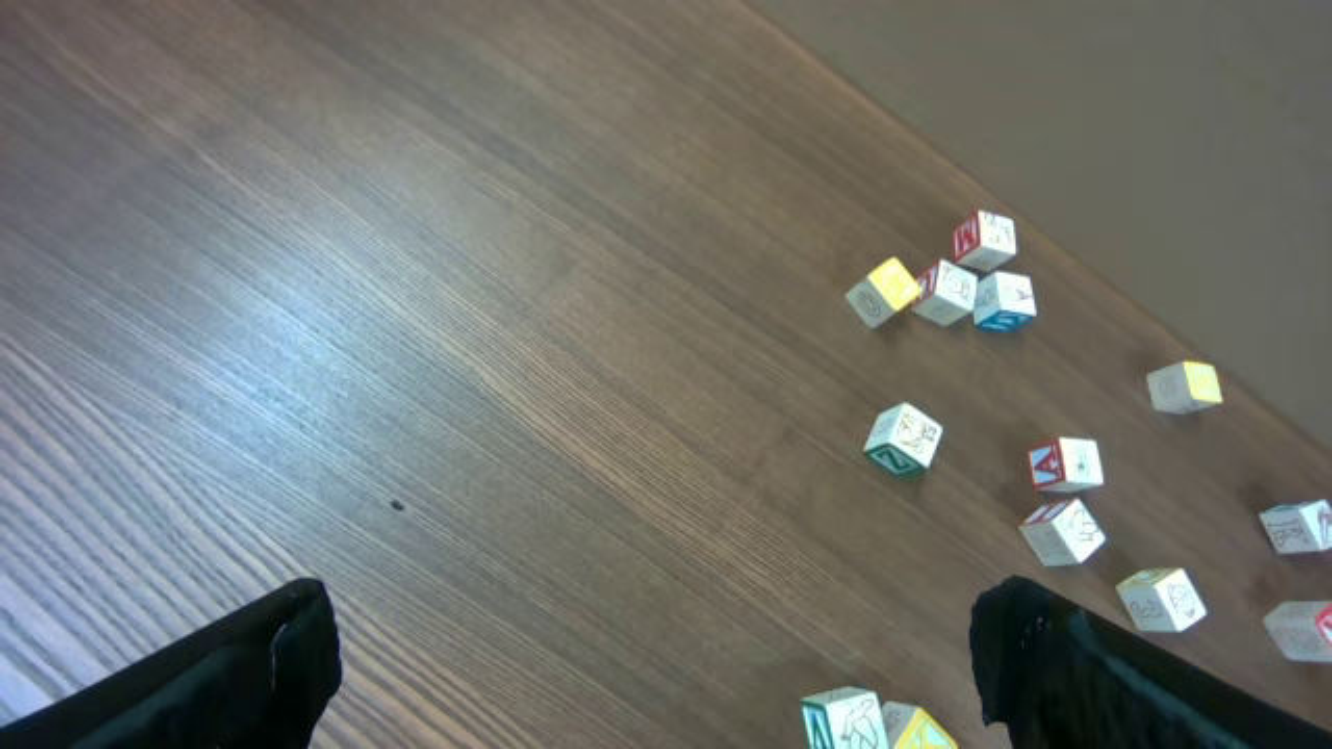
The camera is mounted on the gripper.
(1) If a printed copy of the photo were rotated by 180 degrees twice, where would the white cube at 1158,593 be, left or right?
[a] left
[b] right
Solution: b
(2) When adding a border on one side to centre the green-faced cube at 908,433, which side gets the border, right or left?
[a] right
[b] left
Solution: a
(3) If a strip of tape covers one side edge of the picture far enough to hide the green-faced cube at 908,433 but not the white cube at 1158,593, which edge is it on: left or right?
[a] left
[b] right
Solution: a
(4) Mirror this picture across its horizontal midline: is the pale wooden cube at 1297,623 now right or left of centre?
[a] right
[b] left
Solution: a
